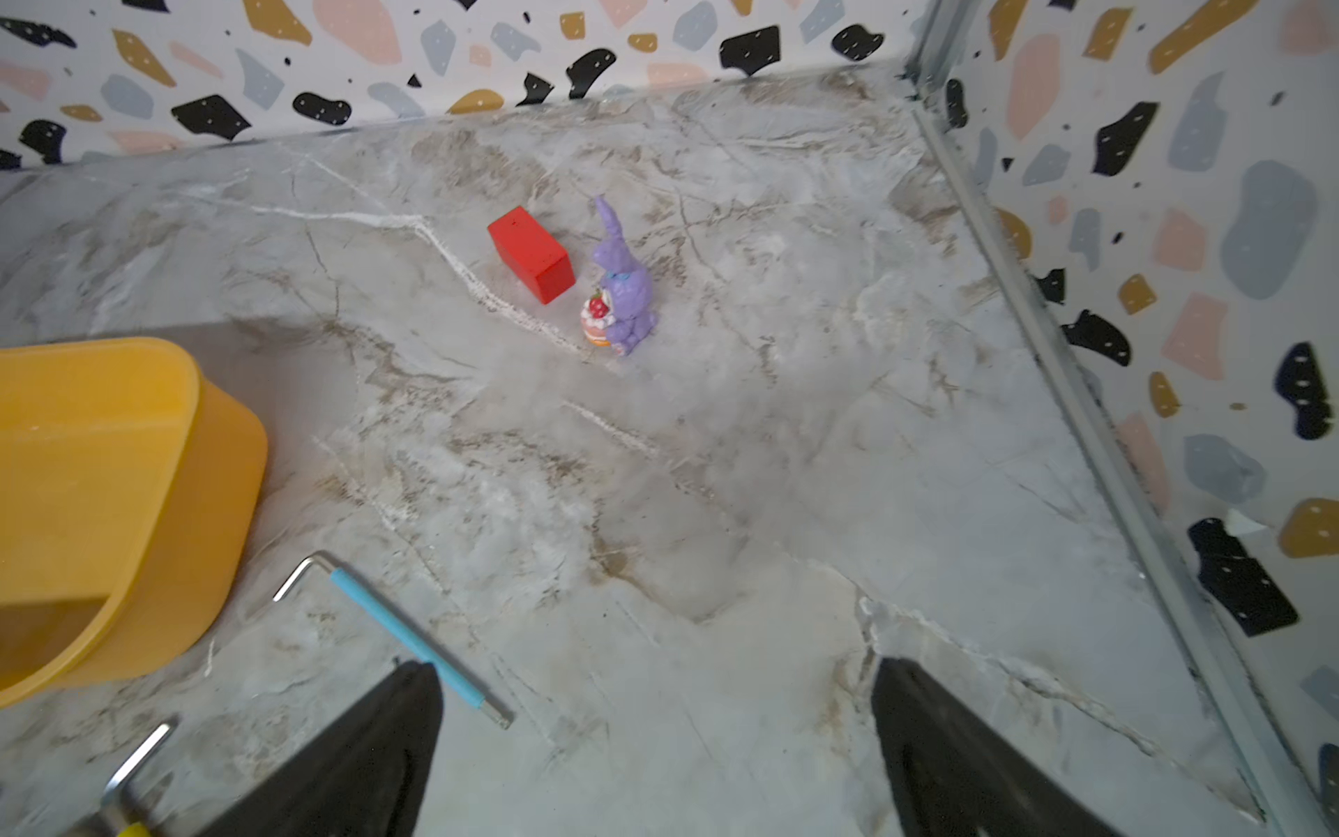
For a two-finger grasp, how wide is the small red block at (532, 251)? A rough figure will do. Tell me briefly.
I'd say 3 cm.

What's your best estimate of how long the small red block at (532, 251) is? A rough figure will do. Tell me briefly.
It's 6 cm long.

